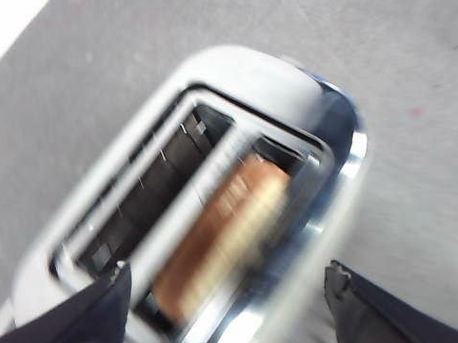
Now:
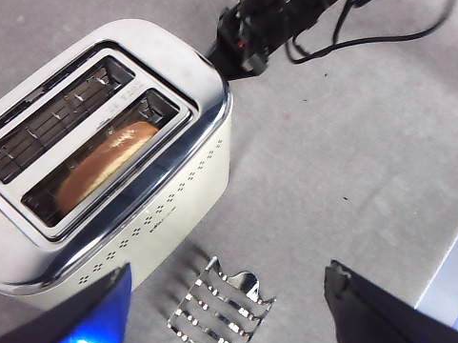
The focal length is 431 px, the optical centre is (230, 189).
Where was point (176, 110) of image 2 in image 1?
[294, 157]
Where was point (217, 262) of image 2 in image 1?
hidden
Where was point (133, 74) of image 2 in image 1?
[233, 121]
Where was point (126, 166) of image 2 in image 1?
[248, 252]
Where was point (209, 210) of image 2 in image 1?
[337, 248]
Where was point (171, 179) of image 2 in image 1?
[312, 256]
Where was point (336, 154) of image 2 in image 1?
out of view
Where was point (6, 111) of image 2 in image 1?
[93, 195]
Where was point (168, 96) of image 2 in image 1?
[280, 141]
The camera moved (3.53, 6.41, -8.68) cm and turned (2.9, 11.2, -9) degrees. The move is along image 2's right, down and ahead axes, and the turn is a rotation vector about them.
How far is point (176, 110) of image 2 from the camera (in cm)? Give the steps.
Match in image 1: (294, 157)
Lens distortion: small
With the camera's turn undone = (294, 157) rotated by (-2.9, -11.2, 9) degrees = (212, 183)
Parallax in y = 183 - 110 = 73 px
Pixels from centre = 183 - 189 = -6 px
Depth = (focal length * move down - pixels from centre * move ahead) / parallax = (431 * 6.41 - (-6) * (-8.68)) / 73 = (2762.71 - 52.08) / 73 = 2710.63 / 73 = 37.1 cm
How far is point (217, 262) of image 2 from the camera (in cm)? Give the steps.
Match in image 1: hidden, so can't triangulate
Depth by eye ≈ 49.0 cm
